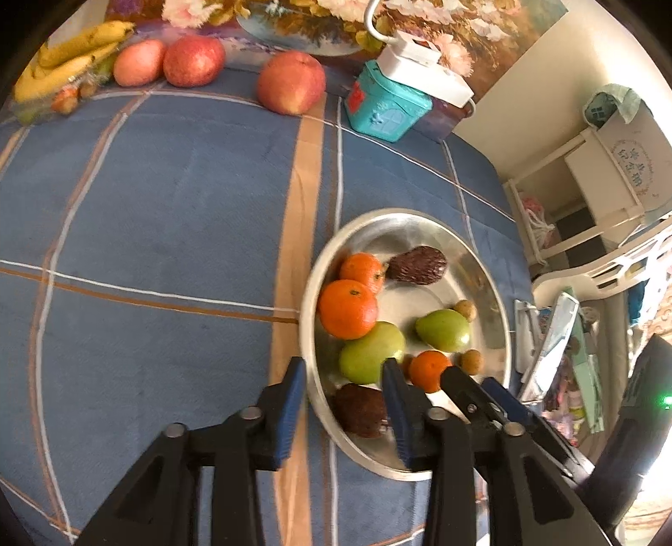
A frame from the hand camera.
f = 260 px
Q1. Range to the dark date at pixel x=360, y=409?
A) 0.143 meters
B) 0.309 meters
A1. A

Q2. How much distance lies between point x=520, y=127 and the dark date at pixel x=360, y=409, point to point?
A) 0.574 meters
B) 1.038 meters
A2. A

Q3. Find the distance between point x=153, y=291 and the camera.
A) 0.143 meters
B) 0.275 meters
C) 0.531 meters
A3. A

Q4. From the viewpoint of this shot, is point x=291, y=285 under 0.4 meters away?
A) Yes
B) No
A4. A

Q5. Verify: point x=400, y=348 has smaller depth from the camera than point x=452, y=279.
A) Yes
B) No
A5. A

